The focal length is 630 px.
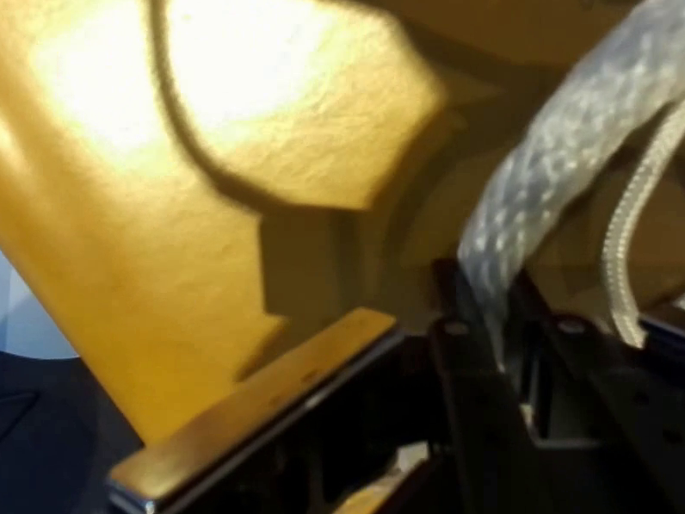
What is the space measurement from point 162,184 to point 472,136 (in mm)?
82

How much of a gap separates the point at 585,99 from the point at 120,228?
0.125 metres

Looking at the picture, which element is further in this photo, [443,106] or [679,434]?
[443,106]

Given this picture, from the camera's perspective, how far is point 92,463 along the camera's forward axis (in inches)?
52.72

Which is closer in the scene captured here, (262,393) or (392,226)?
(262,393)

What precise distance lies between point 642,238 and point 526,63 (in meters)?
0.053

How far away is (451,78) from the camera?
14.3cm

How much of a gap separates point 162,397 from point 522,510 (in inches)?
5.95

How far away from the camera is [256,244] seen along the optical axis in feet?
0.566

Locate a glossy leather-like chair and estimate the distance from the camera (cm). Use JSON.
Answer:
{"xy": [166, 273], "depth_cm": 18.2}

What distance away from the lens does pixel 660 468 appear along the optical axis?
0.080 metres

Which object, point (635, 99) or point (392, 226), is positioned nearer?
point (635, 99)

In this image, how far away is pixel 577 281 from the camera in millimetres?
162

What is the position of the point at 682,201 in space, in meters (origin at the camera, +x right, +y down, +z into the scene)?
(0.082, -0.013, 0.148)

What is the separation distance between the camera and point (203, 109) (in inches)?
6.22

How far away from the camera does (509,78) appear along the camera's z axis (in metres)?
0.141

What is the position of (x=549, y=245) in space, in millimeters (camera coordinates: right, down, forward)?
(53, -3, 159)

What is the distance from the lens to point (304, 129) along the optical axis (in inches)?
6.12
